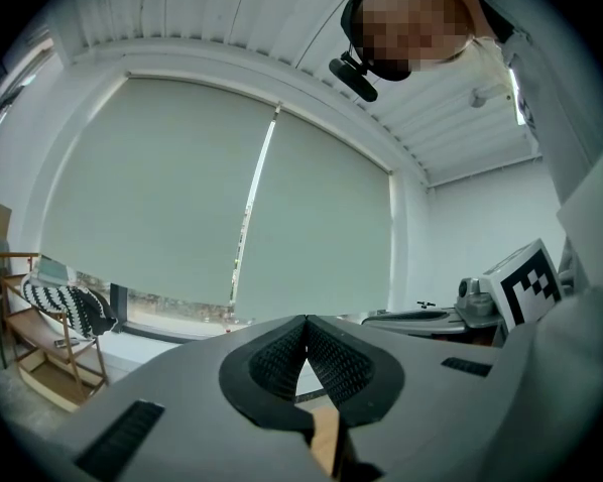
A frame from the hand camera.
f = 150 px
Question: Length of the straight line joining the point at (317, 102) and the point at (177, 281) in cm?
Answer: about 208 cm

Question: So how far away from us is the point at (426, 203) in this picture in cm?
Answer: about 224 cm

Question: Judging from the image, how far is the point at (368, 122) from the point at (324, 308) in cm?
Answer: about 215 cm

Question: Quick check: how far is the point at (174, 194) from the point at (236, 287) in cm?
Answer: about 78 cm

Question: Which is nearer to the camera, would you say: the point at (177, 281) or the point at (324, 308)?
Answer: the point at (177, 281)

